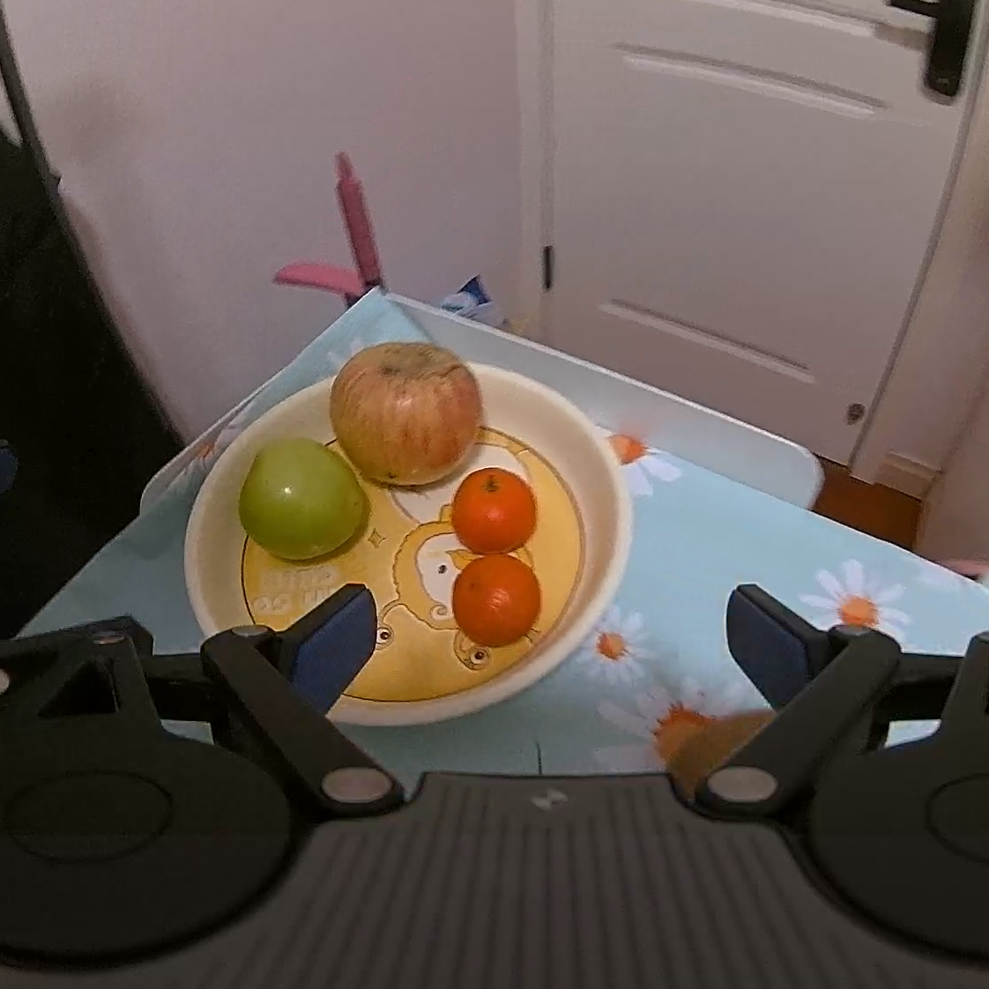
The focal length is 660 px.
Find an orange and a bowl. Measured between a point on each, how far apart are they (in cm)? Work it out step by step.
Orange: at (495, 598), depth ≈ 24.8 cm
Bowl: at (422, 674), depth ≈ 25.5 cm
Offset across the image ≈ 4.7 cm
Depth offset = 25.5 − 24.8 = 0.7 cm
Total distance = √(offset across the image² + depth offset²) = √(4.7² + 0.7²) = 4.8 cm
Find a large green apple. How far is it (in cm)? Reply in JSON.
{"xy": [300, 499], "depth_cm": 26.6}
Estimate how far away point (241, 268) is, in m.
0.81
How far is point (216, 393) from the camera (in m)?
0.85
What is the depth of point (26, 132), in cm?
32.9
